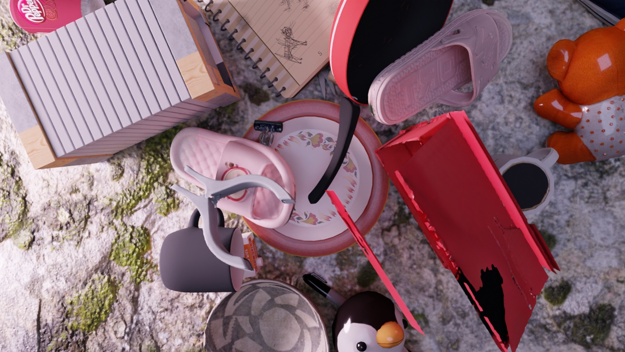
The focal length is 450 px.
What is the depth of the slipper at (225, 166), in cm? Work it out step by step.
Opposite edges: (171, 143), (295, 197)
Actual size across the line of sight ≈ 18.7 cm
Size in the image = √((295 - 171)² + (197 - 143)²) = 135 px
Distance from the camera = focal length × actual size / size in the image = 450 × 18.7 / 135 = 62.3 cm
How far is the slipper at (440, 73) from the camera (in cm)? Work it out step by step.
Opposite edges: (377, 120), (511, 26)
Actual size across the line of sight ≈ 20.6 cm
Size in the image = √((511 - 377)² + (120 - 26)²) = 164 px
Distance from the camera = focal length × actual size / size in the image = 450 × 20.6 / 164 = 56.5 cm
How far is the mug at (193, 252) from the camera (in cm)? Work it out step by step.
Opposite edges: (160, 251), (244, 251)
Actual size across the line of sight ≈ 11.4 cm
Size in the image = 244 - 160 = 84 px
Distance from the camera = focal length × actual size / size in the image = 450 × 11.4 / 84 = 61.1 cm
